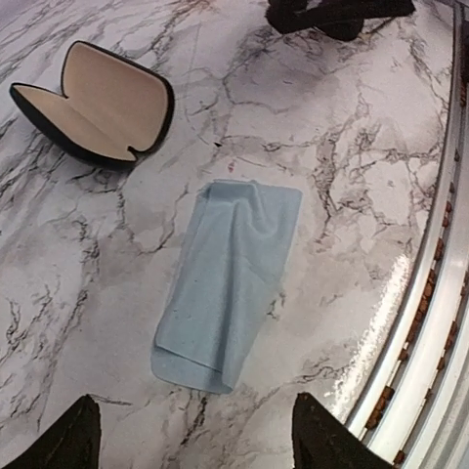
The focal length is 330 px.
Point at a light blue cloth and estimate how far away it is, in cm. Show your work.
Position in the image: (240, 229)
Edges: (178, 269), (273, 298)
Size in pixels = √((273 - 178)² + (298 - 269)²) = 99 px
Actual size ≈ 6.0 cm
Depth = focal length × actual size / size in pixels = 330 × 6.0 / 99 = 20.0 cm
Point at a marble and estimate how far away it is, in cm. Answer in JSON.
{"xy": [306, 111], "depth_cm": 24.9}
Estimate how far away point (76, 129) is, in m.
0.23
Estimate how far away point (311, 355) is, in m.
0.17
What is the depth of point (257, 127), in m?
0.25
